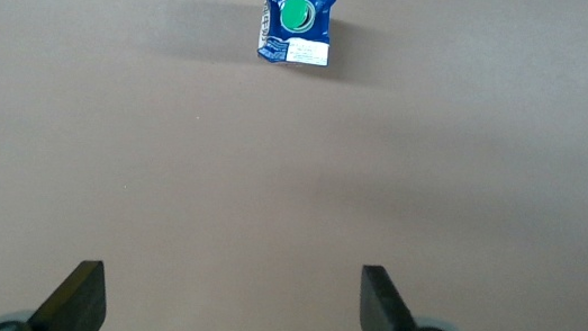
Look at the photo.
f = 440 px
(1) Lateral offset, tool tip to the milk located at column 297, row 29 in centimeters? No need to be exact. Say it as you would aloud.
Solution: right by four centimetres
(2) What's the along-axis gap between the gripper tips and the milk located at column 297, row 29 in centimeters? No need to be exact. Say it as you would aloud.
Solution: twenty-seven centimetres
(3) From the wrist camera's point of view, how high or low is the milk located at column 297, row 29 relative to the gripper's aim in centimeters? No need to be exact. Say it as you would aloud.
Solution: up by thirteen centimetres
